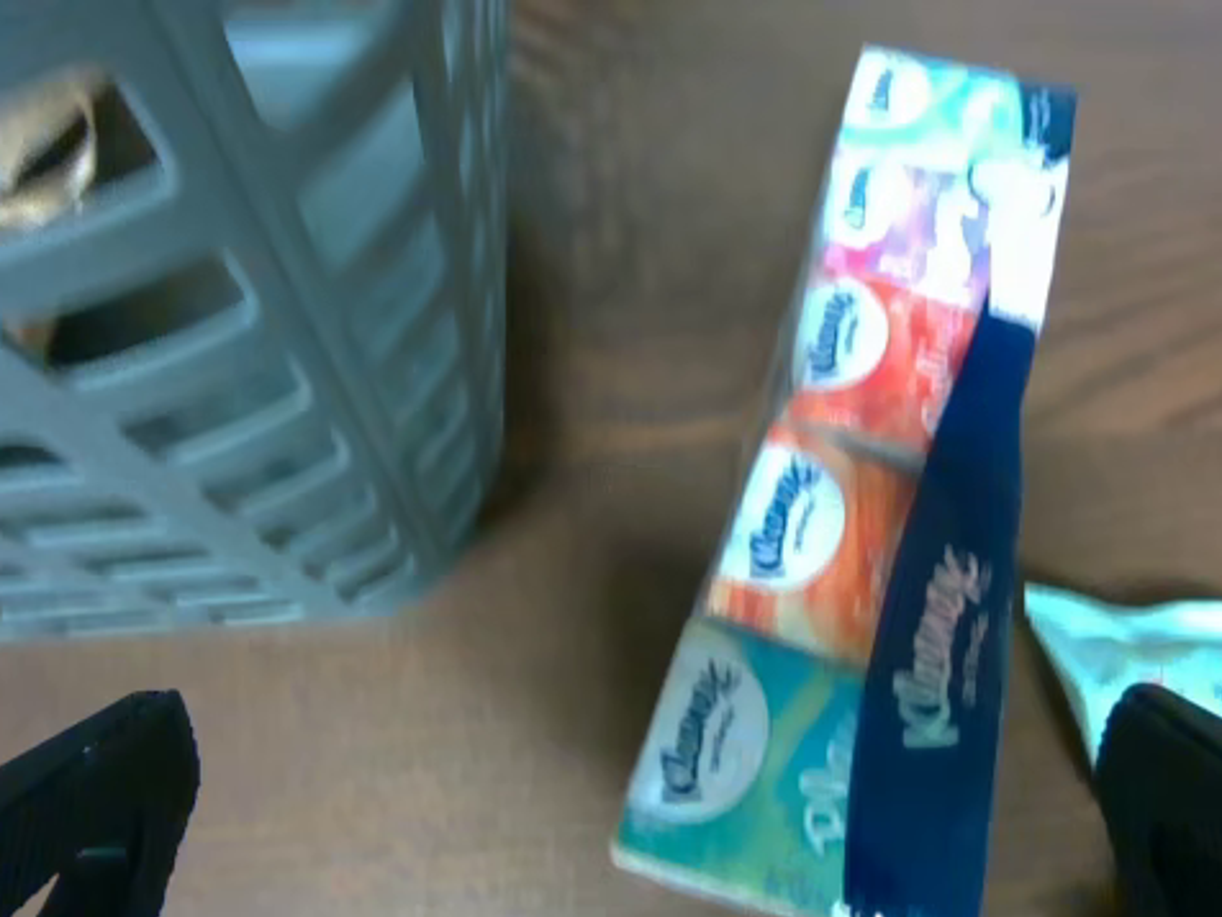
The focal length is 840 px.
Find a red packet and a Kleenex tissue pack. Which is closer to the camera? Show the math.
Red packet: at (879, 350), depth ≈ 21.4 cm
Kleenex tissue pack: at (804, 812), depth ≈ 16.7 cm
Comparison: 16.7 < 21.4
Closer to the camera: Kleenex tissue pack
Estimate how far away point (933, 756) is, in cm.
17.3
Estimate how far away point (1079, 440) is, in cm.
27.4
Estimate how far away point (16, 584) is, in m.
0.152
